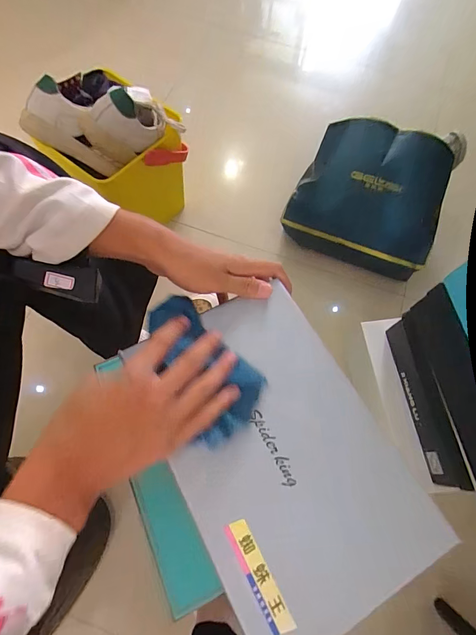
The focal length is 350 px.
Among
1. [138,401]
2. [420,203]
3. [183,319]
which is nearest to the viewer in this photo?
[138,401]

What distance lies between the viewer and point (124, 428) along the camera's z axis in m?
0.266

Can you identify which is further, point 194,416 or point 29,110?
point 29,110

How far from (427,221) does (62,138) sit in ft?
2.537

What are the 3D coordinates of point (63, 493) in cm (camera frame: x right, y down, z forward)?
(-12.3, 12.5, 24.4)

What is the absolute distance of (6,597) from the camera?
20.5 centimetres

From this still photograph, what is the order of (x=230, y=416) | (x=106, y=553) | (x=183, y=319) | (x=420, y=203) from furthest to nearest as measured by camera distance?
(x=420, y=203) → (x=106, y=553) → (x=183, y=319) → (x=230, y=416)

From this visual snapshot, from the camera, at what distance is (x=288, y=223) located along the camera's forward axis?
812 mm

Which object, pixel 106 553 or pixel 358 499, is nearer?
pixel 358 499

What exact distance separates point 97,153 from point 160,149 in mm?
123

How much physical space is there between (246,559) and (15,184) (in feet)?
1.168

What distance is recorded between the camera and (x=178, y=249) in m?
0.331

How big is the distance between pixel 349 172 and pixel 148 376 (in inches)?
26.59

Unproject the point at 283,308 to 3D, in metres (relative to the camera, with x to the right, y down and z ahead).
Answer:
(0.049, -0.009, 0.370)

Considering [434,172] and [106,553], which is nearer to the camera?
[106,553]

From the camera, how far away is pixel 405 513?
0.302m

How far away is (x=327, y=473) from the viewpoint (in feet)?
1.113

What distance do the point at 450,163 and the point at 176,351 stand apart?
813 millimetres

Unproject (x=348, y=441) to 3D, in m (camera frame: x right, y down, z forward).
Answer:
(0.110, 0.124, 0.345)

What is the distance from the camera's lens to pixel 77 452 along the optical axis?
254mm

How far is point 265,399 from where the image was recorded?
365 mm

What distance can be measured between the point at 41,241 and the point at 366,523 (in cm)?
37.5

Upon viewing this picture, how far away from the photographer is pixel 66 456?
0.824 ft
